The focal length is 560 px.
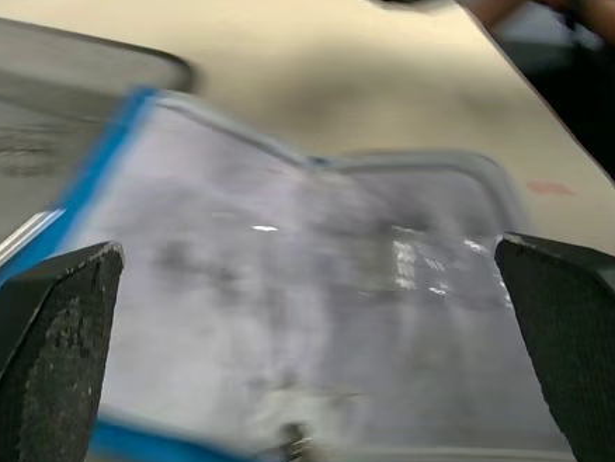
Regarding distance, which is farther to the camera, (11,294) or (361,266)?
(361,266)

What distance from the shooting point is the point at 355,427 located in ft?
0.501

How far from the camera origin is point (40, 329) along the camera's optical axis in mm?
65

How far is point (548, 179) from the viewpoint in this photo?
29.9 centimetres

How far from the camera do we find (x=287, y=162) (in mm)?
245

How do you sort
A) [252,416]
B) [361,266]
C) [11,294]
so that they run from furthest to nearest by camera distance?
[361,266] > [252,416] > [11,294]

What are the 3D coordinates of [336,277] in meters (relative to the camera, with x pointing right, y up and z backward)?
(0.010, -0.016, -0.198)

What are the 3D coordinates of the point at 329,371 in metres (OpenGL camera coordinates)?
(0.006, -0.040, -0.165)

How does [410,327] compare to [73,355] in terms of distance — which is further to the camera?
[410,327]

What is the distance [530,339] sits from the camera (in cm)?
9.8

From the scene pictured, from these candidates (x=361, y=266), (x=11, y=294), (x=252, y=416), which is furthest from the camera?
(x=361, y=266)

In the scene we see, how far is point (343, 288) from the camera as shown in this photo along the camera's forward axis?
193mm

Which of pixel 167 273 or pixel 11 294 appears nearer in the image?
pixel 11 294

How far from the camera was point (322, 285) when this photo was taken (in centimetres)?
19.2

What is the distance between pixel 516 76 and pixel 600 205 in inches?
8.43

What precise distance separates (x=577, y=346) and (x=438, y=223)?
13.9 centimetres

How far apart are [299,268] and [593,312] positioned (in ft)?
0.415

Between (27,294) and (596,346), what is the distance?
0.241 ft

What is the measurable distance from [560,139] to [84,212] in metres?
0.287

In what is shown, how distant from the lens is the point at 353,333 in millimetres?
177

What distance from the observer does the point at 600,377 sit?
0.251 ft

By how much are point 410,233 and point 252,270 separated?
67mm

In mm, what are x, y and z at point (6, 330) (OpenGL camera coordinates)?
(-35, -12, -62)
